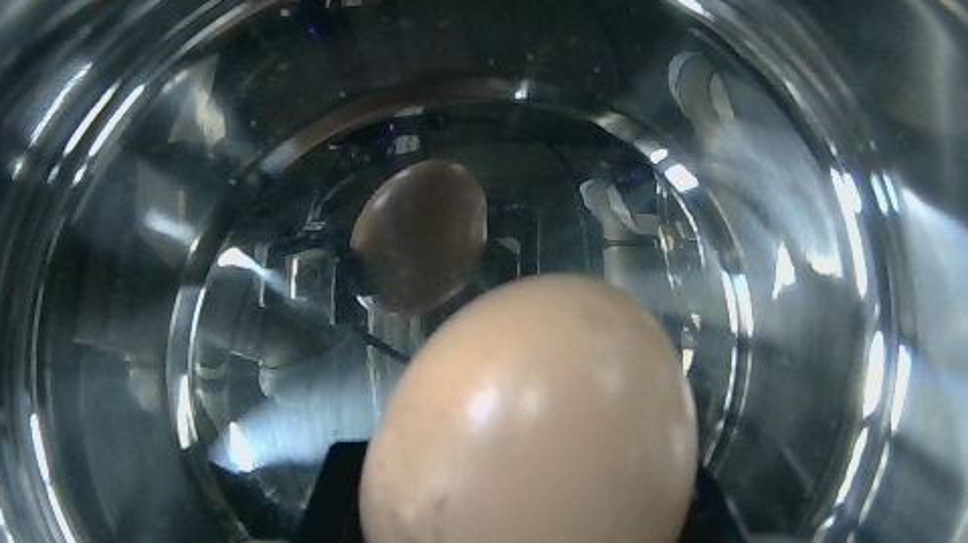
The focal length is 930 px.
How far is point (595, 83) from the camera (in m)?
0.212
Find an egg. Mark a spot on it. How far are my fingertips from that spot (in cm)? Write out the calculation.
Where the fingertips would meet: at (504, 492), depth: about 16.0 cm
Egg: at (528, 481), depth: about 12.1 cm
Forward = object depth - fingertip depth = 12.1 - 16.0 = -3.9 cm
Right of the fingertips: about 0.0 cm
Down from the fingertips: about -1.6 cm
Straight-line distance = sqrt(forward^2 + right^2 + down^2) = sqrt((-3.9)^2 + 0.0^2 + (-1.6)^2) = 4.2 cm
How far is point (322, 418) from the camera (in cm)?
21.2
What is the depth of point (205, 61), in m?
0.182
